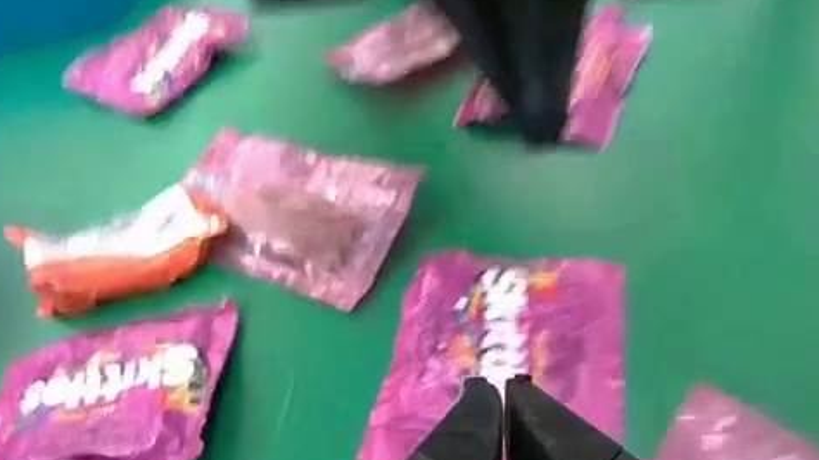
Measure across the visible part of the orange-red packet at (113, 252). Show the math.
Real span ~ 7.2 cm
Edges: (27, 274), (227, 225)
Apparent span = sqrt((227 - 27)**2 + (274 - 225)**2) = 206 px
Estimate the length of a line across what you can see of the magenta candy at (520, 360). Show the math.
Real span ~ 7.3 cm
Edges: (392, 359), (622, 362)
Apparent span = sqrt((622 - 392)**2 + (362 - 359)**2) = 230 px
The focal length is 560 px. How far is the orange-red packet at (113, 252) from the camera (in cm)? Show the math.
Distance from the camera = focal length * real span / apparent span = 560 * 7.2 / 206 = 19.6 cm
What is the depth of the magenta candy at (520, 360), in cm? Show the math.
Distance from the camera = focal length * real span / apparent span = 560 * 7.3 / 230 = 17.8 cm
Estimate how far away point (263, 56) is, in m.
0.31
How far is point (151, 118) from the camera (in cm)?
28.9
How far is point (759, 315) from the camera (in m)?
0.18
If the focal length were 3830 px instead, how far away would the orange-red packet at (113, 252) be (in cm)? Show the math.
Distance from the camera = focal length * real span / apparent span = 3830 * 7.2 / 206 = 133.9 cm
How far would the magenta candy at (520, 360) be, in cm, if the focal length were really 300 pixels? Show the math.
Distance from the camera = focal length * real span / apparent span = 300 * 7.3 / 230 = 9.5 cm
